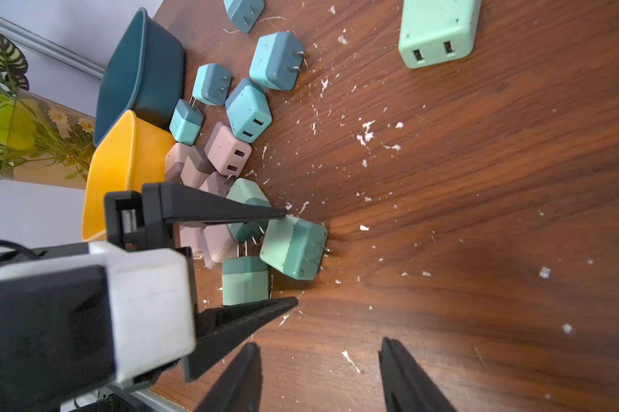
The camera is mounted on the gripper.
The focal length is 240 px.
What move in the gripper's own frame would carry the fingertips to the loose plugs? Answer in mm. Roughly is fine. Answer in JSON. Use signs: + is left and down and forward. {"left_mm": 69, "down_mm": -70, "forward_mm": 209}
